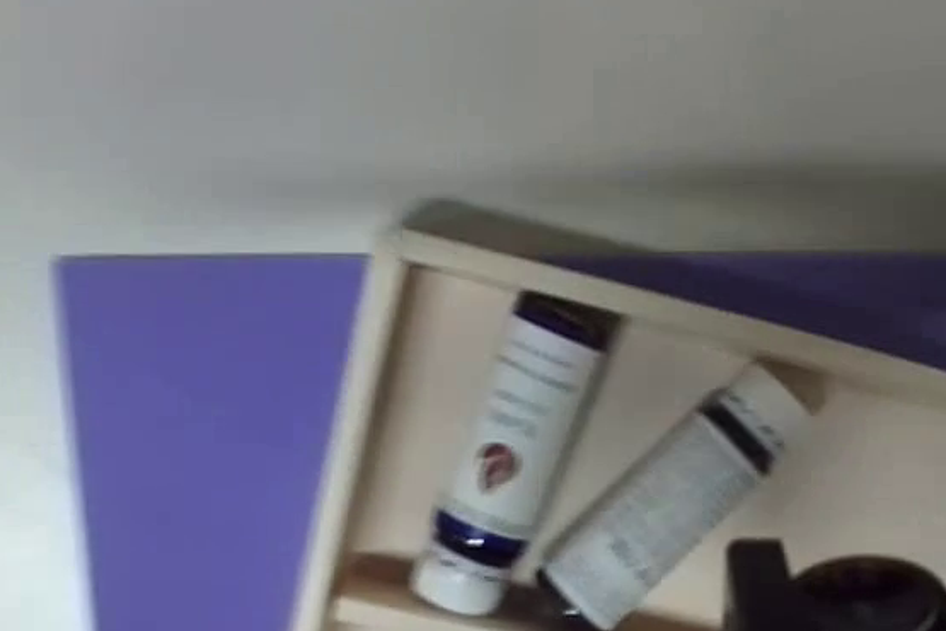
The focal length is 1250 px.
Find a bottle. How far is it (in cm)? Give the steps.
Pixel: (689, 481)
Edges: (546, 621), (801, 370)
Apparent span = sqrt((801 - 546)^2 + (621 - 370)^2) = 358 px
Real span: about 9.2 cm
Depth = focal length * real span / apparent span = 1250 * 9.2 / 358 = 32.1 cm
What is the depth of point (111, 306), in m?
0.302
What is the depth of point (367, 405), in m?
0.286
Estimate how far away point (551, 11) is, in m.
0.303
